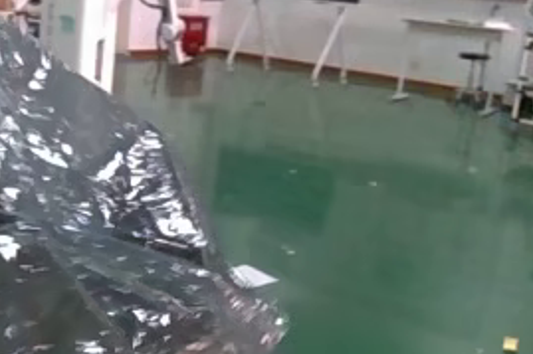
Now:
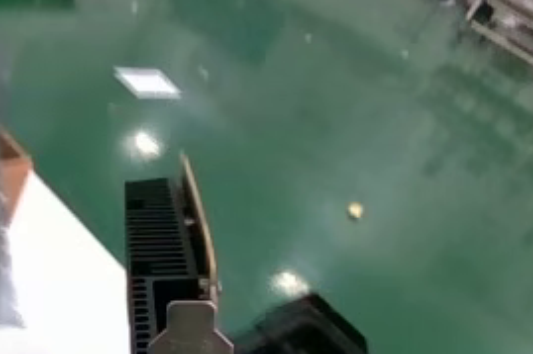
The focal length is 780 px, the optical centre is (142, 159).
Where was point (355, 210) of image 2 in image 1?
[510, 344]
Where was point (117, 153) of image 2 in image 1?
out of view
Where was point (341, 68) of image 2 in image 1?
[417, 204]
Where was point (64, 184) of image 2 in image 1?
out of view
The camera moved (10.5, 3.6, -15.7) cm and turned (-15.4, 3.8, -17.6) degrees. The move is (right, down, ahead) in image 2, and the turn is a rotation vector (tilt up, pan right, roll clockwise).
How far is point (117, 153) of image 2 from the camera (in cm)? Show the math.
Match in image 1: out of view, so can't triangulate
Estimated depth ≈ 259.0 cm
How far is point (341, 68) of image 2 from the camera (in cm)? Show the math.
Match in image 1: (417, 204)
Lens distortion: small
Without the rotation = (417, 204) rotated by (15.4, -3.8, 17.6) degrees = (368, 70)
Shift in x = 368 − 341 = 27 px
Pixels from centre = 368 − 142 = 226 px
Depth = (focal length × move right − pixels from centre × move ahead) / shift = (780 × 10.5 − 226 × (-15.7)) / 27 = (8190 − (-3548.2)) / 27 = 11738.2 / 27 = 434.7 cm
